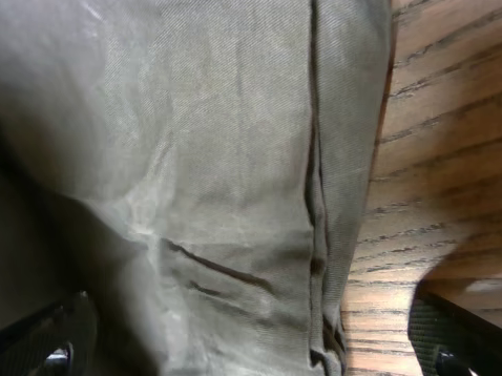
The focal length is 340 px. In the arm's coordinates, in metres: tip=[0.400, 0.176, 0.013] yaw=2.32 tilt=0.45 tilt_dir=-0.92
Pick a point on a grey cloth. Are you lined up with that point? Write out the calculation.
Grey cloth: at (178, 111)
Where the gripper would land: (282, 267)
Gap right in the image ~ -0.038 m
Gap up in the image ~ 0.049 m
Image right, in the arm's axes = (cos(yaw), sin(yaw)) = (cos(2.32), sin(2.32)) = (-0.681, 0.732)
Image up, in the arm's axes = (-sin(yaw), cos(yaw)) = (-0.732, -0.681)
Move = gap right * image right + gap up * image up = -0.038 * (-0.681, 0.732) + 0.049 * (-0.732, -0.681) = (-0.010, -0.061) m
Target = tip + move = (0.400, 0.176) + (-0.010, -0.061) = (0.390, 0.115) m
Length of the move = sqrt((-0.010)**2 + (-0.061)**2) = 0.062 m
Lined up (within 0.02 m)? 0.062 >= 0.02, so no
